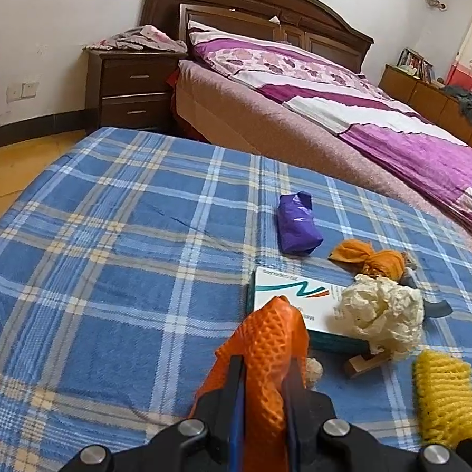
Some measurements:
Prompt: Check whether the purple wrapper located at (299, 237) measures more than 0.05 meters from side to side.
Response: no

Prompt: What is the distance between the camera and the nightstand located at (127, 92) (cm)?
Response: 126.3 centimeters

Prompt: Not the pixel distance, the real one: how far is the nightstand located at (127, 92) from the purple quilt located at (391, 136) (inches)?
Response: 47.9 inches

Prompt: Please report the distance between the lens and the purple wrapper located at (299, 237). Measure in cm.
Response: 27.6 centimeters

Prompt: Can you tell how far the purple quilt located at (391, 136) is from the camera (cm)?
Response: 94.4 centimeters

